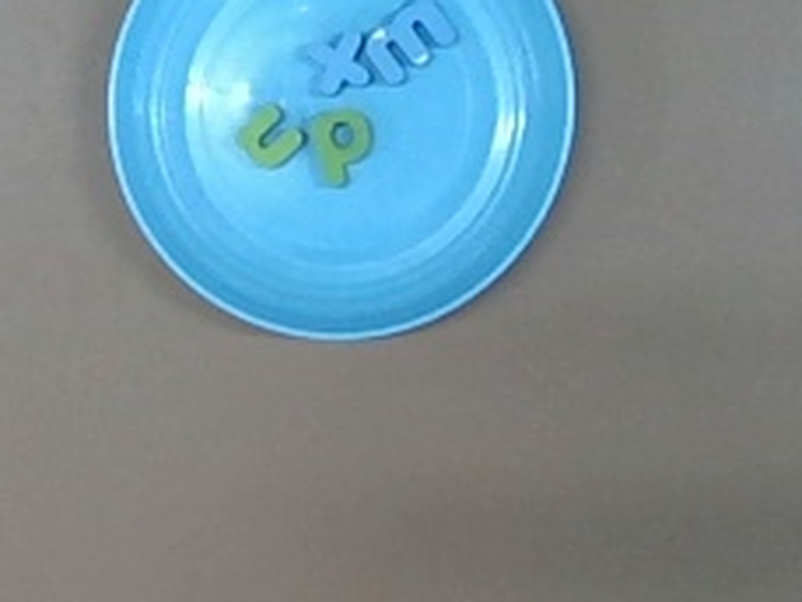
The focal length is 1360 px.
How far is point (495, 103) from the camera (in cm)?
59.2
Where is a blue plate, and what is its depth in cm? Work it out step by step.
Position in the image: (341, 71)
Edges: (110, 105), (572, 105)
Size in the image = 572 − 110 = 462 px
Actual size ≈ 19.9 cm
Depth = focal length × actual size / size in the image = 1360 × 19.9 / 462 = 58.6 cm
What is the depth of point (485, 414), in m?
0.622
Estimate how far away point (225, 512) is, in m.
0.635
